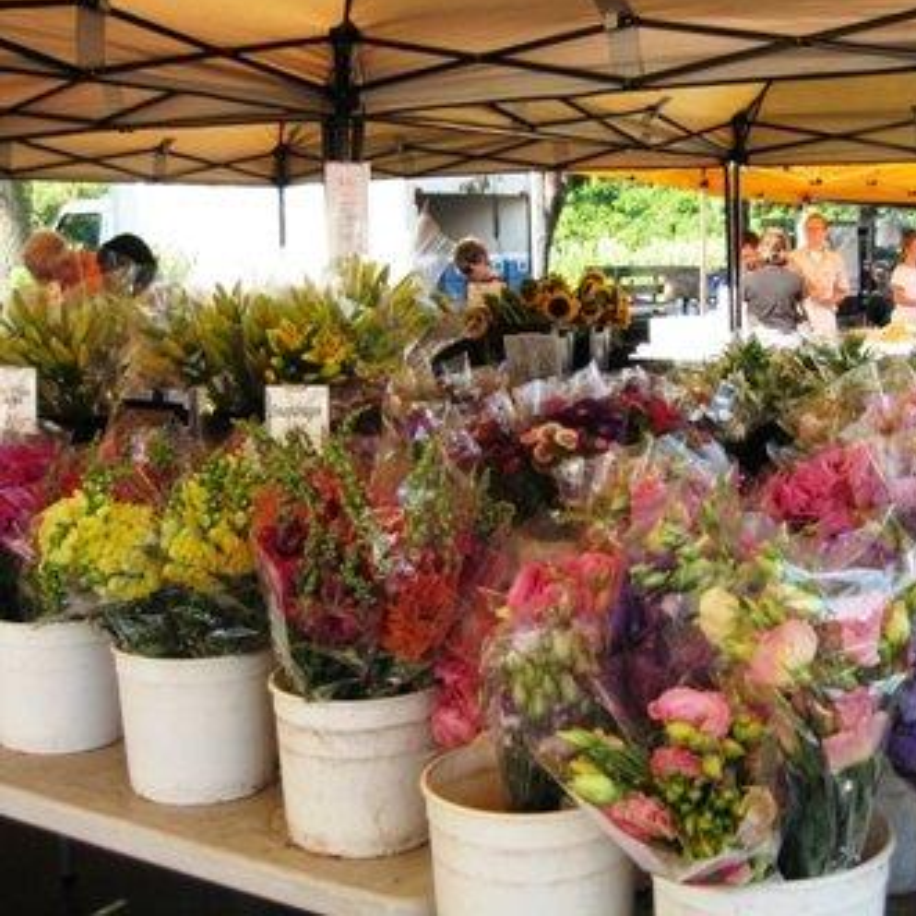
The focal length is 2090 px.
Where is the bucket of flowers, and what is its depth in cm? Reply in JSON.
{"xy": [361, 626], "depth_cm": 274.3}
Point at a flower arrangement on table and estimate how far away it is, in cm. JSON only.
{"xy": [737, 701], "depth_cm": 242.4}
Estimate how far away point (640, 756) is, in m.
2.45
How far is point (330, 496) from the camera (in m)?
2.79
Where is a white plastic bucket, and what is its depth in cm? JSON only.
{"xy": [352, 773], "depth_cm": 282.1}
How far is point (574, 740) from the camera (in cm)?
247.0
